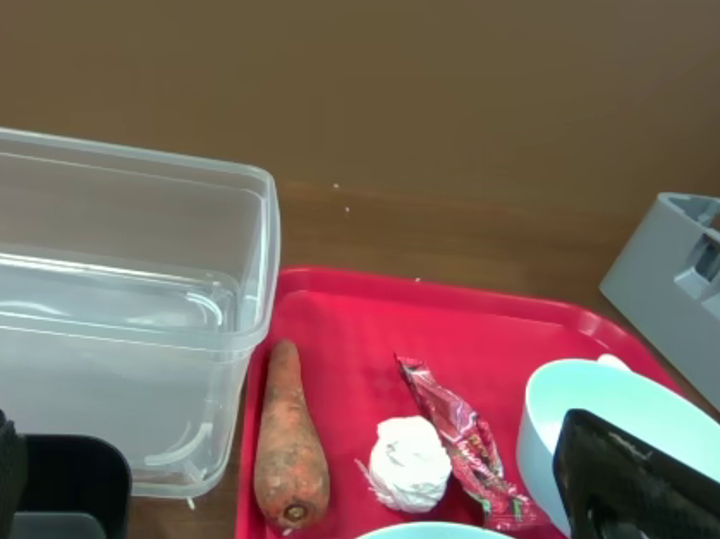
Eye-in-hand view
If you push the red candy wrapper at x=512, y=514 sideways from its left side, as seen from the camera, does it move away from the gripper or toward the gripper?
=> away from the gripper
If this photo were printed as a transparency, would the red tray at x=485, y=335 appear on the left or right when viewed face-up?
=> right
